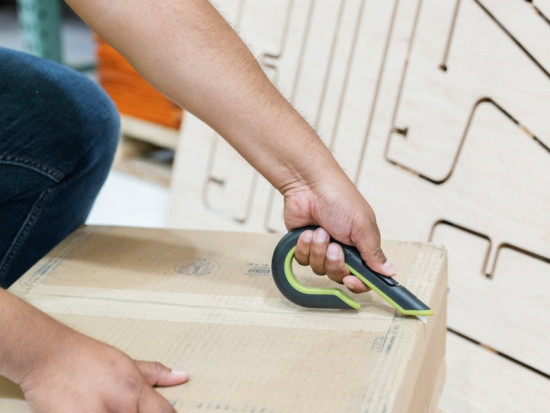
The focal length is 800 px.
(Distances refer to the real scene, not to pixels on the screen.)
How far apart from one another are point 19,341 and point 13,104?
468 mm

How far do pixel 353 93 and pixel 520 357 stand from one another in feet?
1.65

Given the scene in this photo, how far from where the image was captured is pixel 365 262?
2.56 ft

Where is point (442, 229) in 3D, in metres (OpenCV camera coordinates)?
(0.26, 0.04, 1.24)

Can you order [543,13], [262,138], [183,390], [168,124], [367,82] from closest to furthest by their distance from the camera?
1. [183,390]
2. [262,138]
3. [543,13]
4. [367,82]
5. [168,124]

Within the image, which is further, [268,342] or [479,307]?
[479,307]

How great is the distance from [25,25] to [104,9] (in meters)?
1.44

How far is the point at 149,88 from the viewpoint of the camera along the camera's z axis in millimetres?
1843

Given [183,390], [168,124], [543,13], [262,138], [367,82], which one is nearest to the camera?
[183,390]

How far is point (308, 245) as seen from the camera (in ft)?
2.56

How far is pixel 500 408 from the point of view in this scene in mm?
1155

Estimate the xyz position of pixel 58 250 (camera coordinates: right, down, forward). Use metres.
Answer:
(-0.25, 0.05, 0.92)

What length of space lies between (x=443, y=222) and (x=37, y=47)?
1.37 m

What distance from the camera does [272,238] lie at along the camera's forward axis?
95 cm

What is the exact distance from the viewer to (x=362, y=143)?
4.35 ft

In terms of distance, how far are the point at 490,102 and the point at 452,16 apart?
0.15m

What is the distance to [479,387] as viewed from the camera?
1.17 meters

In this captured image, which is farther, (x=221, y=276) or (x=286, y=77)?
(x=286, y=77)

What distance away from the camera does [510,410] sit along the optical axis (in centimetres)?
115

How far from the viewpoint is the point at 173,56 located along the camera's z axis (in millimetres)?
836

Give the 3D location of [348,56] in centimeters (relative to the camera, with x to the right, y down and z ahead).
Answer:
(12, -25, 135)

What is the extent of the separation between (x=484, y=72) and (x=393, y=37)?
18 centimetres

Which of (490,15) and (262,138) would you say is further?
(490,15)
